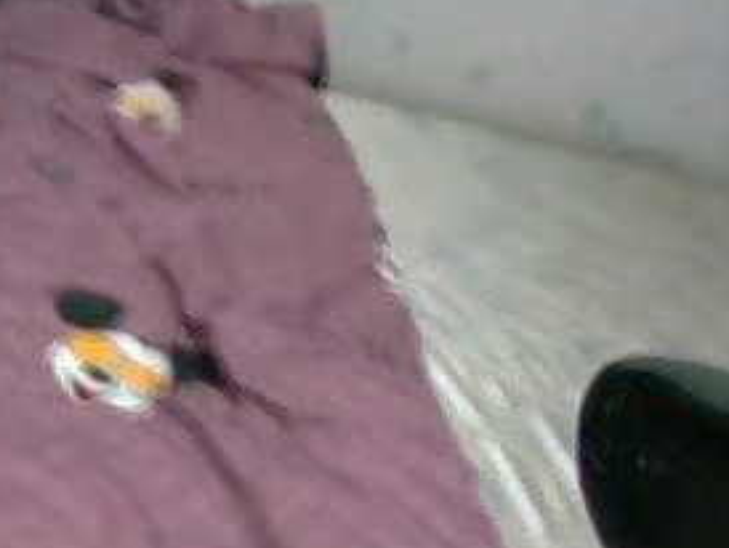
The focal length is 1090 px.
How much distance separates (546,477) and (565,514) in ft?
0.141

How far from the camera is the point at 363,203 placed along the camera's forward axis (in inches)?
43.51

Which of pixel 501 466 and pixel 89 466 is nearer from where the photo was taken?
pixel 89 466

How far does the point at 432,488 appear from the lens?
0.735 metres

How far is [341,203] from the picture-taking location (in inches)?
42.74

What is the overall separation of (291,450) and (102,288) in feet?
0.700

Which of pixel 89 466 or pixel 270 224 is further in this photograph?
pixel 270 224

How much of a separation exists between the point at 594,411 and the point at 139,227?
2.735 feet

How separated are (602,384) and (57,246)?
2.593 ft

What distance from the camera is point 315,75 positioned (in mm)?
1404

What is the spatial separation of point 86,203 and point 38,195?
4.2 cm

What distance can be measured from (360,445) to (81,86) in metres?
0.550

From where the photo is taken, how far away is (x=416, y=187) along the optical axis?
128.5cm

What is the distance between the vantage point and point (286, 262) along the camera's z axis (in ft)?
3.084

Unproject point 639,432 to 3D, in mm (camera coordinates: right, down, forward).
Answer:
(23, 14, 98)

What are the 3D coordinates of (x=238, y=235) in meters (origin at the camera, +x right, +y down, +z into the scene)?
(-0.113, -0.035, 0.953)

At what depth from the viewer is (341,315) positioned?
900 millimetres

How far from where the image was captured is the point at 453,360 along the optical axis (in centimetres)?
95.7

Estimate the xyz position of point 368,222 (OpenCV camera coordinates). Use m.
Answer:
(0.001, -0.051, 1.070)

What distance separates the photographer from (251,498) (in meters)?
0.671
